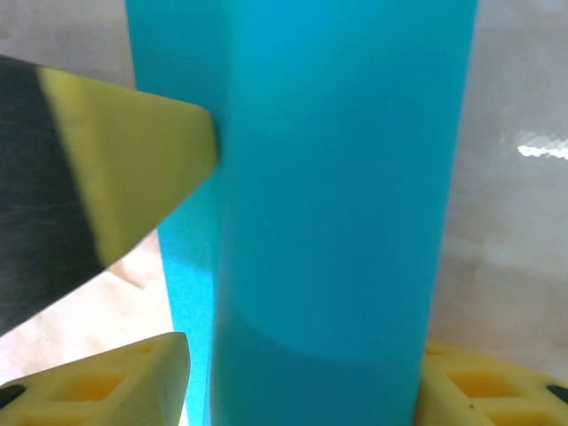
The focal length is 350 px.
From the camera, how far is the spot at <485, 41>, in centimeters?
Roughly 6.9 centimeters from the viewpoint.

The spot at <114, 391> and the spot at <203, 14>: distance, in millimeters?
Approximately 87 millimeters.

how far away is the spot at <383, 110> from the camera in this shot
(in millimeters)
Estimated at 63 millimeters.

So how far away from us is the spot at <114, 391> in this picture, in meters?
Looks like 0.062 meters.

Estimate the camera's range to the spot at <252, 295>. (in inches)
I'd say 2.9 inches.

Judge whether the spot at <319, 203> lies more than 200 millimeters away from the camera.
nope

